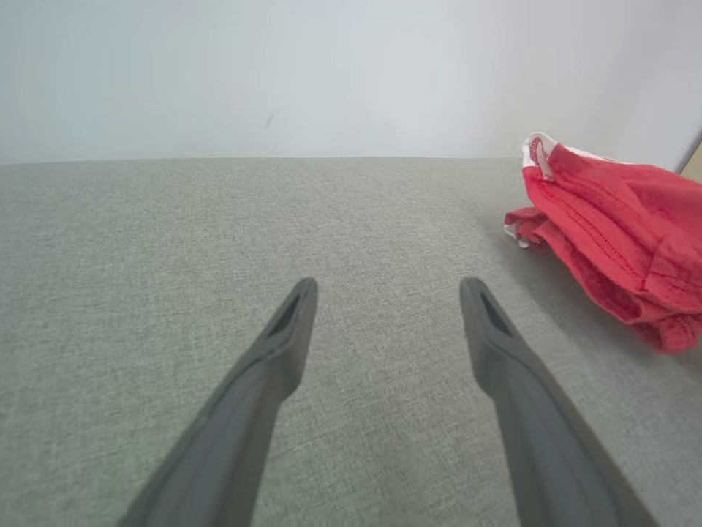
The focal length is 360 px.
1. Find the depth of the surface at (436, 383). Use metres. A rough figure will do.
The camera is 0.16 metres from the surface at (436, 383).
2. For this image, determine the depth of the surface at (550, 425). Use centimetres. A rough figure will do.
6 centimetres, roughly.
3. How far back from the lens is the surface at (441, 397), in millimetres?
About 158 millimetres from the camera.
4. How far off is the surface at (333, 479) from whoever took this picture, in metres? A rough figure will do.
Looks like 0.13 metres.
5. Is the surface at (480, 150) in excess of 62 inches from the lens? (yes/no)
no
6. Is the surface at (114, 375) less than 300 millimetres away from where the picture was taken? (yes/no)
yes
